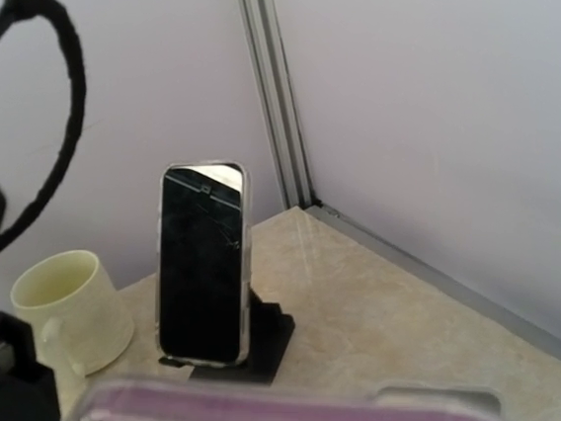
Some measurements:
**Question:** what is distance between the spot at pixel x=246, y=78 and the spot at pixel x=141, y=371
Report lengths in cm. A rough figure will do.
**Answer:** approximately 37 cm

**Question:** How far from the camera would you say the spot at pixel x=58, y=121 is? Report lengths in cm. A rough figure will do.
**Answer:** approximately 51 cm

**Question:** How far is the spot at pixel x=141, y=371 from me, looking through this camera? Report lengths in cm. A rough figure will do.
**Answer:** approximately 44 cm

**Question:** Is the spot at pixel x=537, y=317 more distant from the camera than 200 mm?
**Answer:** yes

